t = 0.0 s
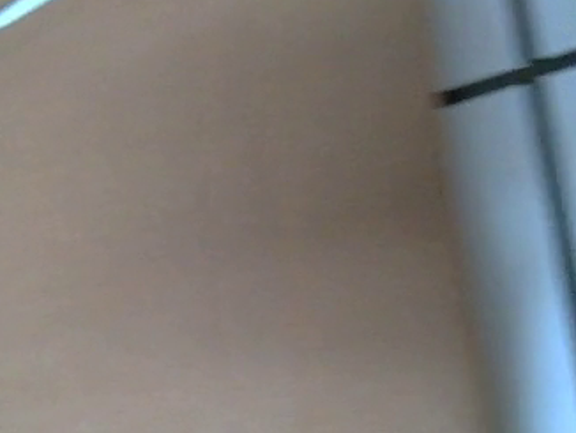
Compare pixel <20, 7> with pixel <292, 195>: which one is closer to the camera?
pixel <292, 195>
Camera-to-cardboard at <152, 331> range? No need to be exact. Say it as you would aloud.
nineteen centimetres
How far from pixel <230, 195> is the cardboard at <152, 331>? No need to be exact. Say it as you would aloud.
four centimetres
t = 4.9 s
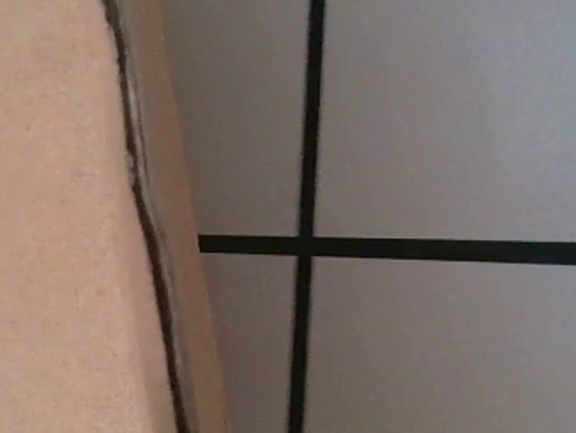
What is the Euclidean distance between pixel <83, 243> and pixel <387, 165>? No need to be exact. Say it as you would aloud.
seven centimetres
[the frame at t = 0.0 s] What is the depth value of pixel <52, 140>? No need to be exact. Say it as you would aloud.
twenty-three centimetres
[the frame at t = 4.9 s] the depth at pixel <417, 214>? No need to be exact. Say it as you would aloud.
fourteen centimetres
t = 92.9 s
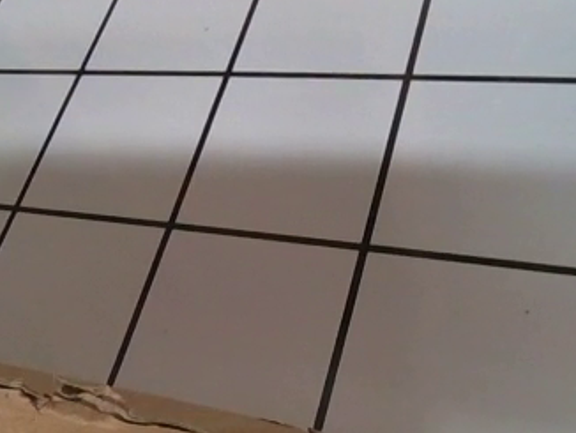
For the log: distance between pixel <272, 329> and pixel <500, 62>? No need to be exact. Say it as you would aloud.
seventeen centimetres
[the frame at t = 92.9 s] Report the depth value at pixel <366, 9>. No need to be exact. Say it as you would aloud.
forty centimetres
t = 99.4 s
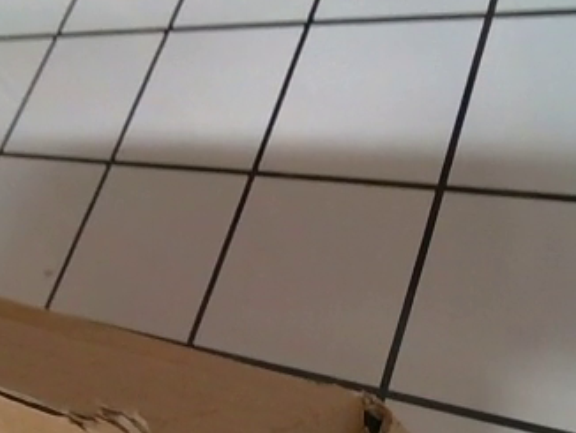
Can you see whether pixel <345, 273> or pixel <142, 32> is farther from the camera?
pixel <142, 32>
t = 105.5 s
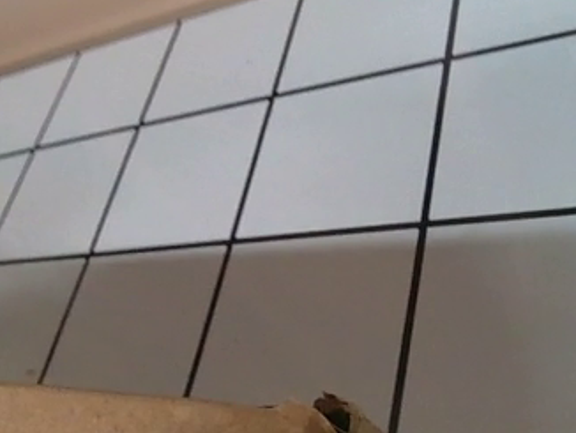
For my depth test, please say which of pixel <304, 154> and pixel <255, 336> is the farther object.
pixel <304, 154>
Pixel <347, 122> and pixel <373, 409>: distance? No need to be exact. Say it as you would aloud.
sixteen centimetres
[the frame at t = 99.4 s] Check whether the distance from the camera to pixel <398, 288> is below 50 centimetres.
yep
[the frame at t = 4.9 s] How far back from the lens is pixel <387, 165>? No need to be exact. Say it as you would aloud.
fourteen centimetres
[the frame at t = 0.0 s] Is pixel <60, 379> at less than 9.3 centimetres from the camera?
nope
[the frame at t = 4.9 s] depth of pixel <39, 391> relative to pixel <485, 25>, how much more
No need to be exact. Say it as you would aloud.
three centimetres
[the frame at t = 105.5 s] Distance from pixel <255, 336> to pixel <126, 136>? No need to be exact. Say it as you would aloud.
twenty centimetres
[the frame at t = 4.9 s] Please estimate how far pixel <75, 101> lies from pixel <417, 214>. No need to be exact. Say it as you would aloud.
nine centimetres
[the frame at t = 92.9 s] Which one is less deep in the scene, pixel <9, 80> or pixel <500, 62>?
pixel <500, 62>
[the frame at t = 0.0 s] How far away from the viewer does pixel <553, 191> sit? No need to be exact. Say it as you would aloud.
fifteen centimetres
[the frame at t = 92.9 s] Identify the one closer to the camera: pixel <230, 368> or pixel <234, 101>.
pixel <230, 368>
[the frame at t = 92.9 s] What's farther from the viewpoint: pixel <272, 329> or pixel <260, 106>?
pixel <260, 106>
